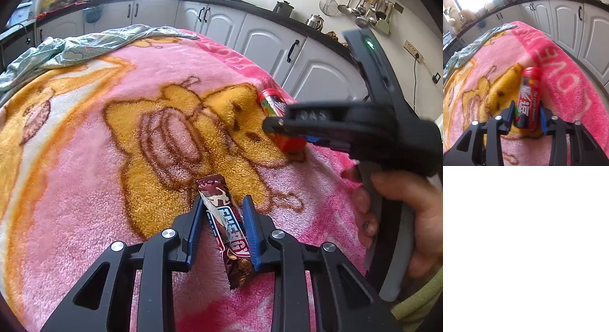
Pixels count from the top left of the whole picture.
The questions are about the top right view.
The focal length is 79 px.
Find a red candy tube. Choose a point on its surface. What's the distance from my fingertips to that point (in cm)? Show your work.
Where the fingertips would meet: pixel (527, 105), depth ≈ 12.9 cm
Red candy tube: pixel (528, 99), depth ≈ 10.1 cm
Ahead = object depth - fingertip depth = 10.1 - 12.9 = -2.8 cm
Right of the fingertips ≈ 0.2 cm
Down from the fingertips ≈ -1.6 cm
Distance = √(ahead² + right² + down²) = √((-2.8)² + 0.2² + (-1.6)²) = 3.2 cm
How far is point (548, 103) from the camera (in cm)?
11.6
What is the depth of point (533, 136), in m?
0.097
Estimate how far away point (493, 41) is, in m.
0.297
